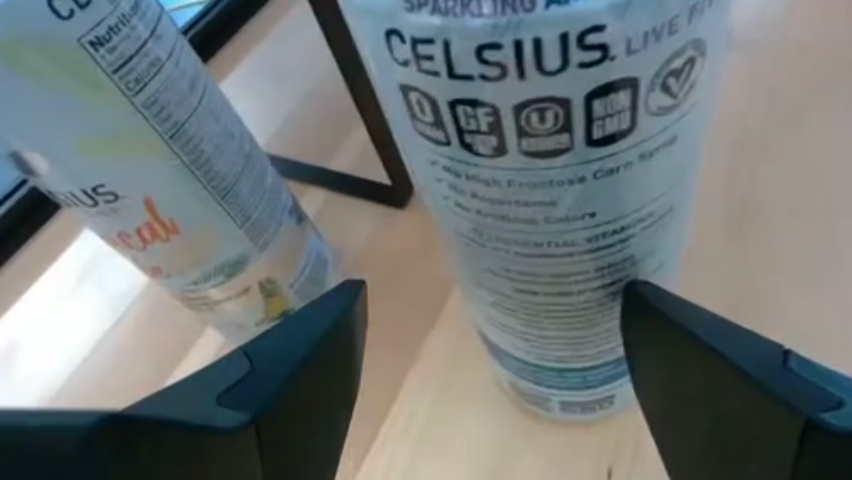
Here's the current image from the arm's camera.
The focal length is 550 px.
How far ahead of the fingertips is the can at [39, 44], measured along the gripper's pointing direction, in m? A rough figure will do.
0.02
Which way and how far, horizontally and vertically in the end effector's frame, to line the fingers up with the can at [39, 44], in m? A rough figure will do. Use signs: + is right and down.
(-0.09, -0.05)
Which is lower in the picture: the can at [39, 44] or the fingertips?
the fingertips
